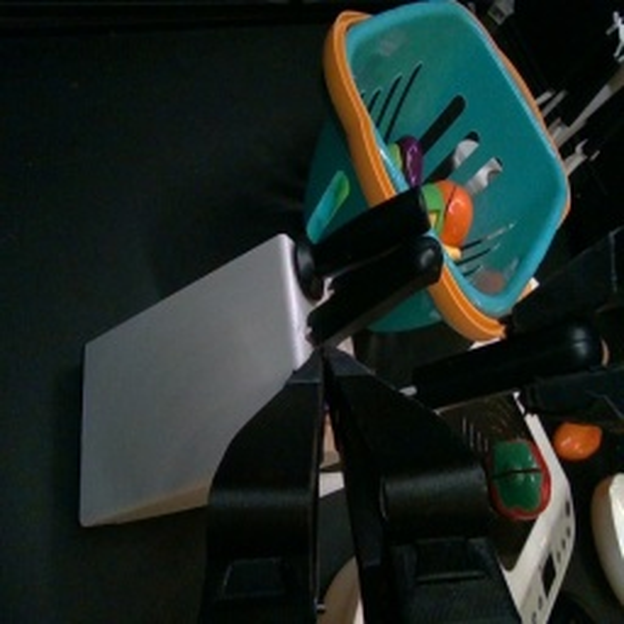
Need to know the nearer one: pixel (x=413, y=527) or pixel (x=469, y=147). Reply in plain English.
From the camera's viewpoint, the closer of pixel (x=413, y=527) and pixel (x=469, y=147) is pixel (x=413, y=527).
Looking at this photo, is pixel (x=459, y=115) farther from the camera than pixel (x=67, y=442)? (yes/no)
Yes.
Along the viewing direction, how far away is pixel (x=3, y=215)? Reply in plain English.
Measured from the camera, pixel (x=3, y=215) is 25.4 centimetres away.
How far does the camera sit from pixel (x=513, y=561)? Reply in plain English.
In this image, the depth of pixel (x=513, y=561) is roughly 31.6 centimetres.
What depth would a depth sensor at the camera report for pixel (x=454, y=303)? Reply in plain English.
Seen from the camera, pixel (x=454, y=303) lies at a depth of 23.6 centimetres.
